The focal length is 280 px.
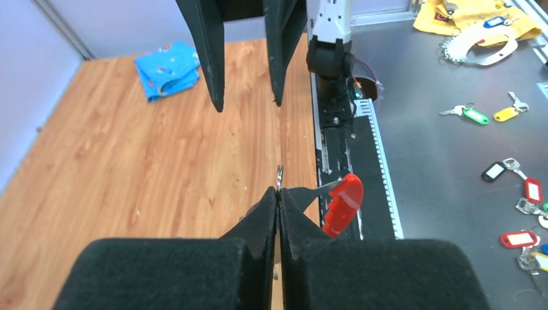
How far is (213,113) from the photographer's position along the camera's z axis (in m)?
0.66

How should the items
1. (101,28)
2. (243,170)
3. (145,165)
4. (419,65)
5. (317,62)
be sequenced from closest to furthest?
1. (317,62)
2. (243,170)
3. (145,165)
4. (419,65)
5. (101,28)

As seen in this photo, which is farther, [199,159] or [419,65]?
[419,65]

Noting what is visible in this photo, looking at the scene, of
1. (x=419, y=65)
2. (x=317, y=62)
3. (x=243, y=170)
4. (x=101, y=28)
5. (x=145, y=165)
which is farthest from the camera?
(x=101, y=28)

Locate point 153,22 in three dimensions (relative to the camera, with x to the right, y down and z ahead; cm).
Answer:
(-37.1, -39.9, 81.8)

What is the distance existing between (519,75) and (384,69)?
27.7 centimetres

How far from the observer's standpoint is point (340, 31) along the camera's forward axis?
19.18 inches

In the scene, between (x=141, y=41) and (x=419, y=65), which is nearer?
(x=419, y=65)

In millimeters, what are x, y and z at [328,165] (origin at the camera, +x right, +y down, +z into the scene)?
(96, 15, 543)

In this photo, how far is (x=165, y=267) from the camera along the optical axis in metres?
0.03

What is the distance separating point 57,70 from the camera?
2.659 ft

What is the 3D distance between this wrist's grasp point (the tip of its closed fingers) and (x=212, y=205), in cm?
40.9

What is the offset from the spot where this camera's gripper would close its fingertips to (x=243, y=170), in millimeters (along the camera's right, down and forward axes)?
(-70, 6, 415)

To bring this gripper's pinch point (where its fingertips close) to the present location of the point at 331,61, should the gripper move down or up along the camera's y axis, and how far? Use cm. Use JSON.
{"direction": "up", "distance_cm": 19.8}

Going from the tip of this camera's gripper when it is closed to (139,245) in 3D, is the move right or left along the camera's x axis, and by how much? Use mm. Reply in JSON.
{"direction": "left", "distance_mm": 16}

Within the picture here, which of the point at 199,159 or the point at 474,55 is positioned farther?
the point at 474,55

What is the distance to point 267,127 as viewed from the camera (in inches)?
24.26

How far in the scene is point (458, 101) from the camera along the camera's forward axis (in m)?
0.58

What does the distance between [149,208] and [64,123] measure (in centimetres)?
40.6

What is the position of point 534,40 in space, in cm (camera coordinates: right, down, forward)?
(59.3, -27.2, 64.0)

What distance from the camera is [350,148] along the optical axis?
55.2cm

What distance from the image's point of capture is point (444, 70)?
635 mm

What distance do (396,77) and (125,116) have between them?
0.67m

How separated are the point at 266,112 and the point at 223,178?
0.18m

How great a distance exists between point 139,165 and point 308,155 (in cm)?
36.9

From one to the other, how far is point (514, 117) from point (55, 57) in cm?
116.4

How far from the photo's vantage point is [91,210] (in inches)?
22.20
